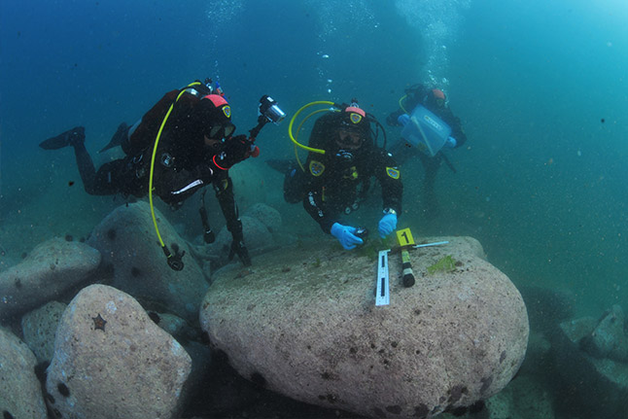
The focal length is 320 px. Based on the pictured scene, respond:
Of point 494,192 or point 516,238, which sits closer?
point 516,238

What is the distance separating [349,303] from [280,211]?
27.5 feet

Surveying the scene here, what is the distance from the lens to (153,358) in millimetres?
3002

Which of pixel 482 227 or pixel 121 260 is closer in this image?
pixel 121 260

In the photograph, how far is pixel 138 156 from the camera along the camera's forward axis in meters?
4.42

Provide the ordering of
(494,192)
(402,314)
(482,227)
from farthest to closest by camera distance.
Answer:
(494,192) → (482,227) → (402,314)

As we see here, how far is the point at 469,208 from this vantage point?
11.8 metres

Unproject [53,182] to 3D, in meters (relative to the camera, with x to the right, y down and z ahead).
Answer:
(-13.11, -1.37, 16.05)

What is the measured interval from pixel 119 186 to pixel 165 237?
1093mm

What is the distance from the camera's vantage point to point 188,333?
4027 mm

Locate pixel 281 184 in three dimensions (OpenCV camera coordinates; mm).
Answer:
(-1598, -1241, 15617)

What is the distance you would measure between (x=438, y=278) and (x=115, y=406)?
3297mm

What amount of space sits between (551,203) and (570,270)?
221 inches

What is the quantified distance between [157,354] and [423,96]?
9.79 m

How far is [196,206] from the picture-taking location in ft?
30.2

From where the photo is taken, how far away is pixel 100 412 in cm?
297

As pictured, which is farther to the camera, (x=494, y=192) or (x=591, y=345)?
(x=494, y=192)

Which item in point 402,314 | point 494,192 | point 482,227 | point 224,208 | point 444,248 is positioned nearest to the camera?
point 402,314

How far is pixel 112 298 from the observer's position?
304 centimetres

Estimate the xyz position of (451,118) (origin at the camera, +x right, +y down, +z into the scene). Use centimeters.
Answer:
(415, -276, 960)

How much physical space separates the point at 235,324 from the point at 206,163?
6.55 ft

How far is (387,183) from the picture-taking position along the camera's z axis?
5.27 m

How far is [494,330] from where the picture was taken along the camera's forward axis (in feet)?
9.22
